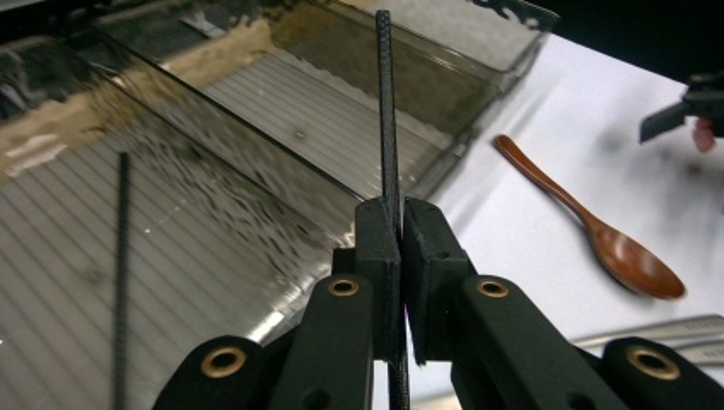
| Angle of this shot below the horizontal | 51° |
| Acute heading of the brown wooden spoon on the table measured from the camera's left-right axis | 65° |
